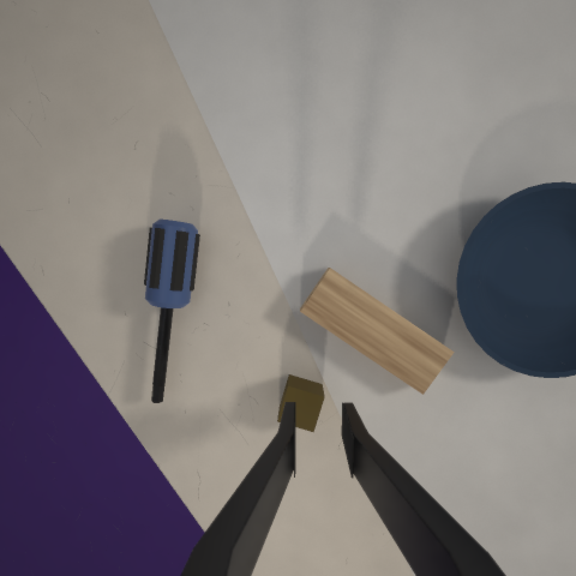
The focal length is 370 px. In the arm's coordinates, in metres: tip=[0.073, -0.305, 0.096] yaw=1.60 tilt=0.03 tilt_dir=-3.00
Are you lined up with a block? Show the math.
Block: at (305, 400)
Spot straight below the gripper: (316, 397)
Error right in the image ≈ -0.005 m
Error up in the image ≈ -0.002 m
Image right, in the arm's axes = (cos(yaw), sin(yaw)) = (cos(1.60), sin(1.60)) = (-0.029, 1.000)
Image up, in the arm's axes = (-sin(yaw), cos(yaw)) = (-1.000, -0.029)
Move = error right · image right + error up · image up = -0.005 · (-0.029, 1.000) + (-0.002) · (-1.000, -0.029) = (0.002, -0.005) m
Goal = tip + move = (0.073, -0.305) + (0.002, -0.005) = (0.075, -0.310) m
Distance to move = √(0.002² + (-0.005)²) = 0.005 m
Lined up (within 0.02 m)? 0.005 < 0.02, so yes
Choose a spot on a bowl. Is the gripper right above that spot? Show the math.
Bowl: at (556, 280)
Spot straight below the gripper: (316, 397)
Error right in the image ≈ 0.135 m
Error up in the image ≈ 0.063 m
Image right, in the arm's axes = (cos(yaw), sin(yaw)) = (cos(1.60), sin(1.60)) = (-0.029, 1.000)
Image up, in the arm's axes = (-sin(yaw), cos(yaw)) = (-1.000, -0.029)
Move = error right · image right + error up · image up = 0.135 · (-0.029, 1.000) + 0.063 · (-1.000, -0.029) = (-0.067, 0.133) m
Goal = tip + move = (0.073, -0.305) + (-0.067, 0.133) = (0.006, -0.172) m
Distance to move = √((-0.067)² + 0.133²) = 0.149 m
Lined up (within 0.02 m)? 0.149 ≥ 0.02, so no
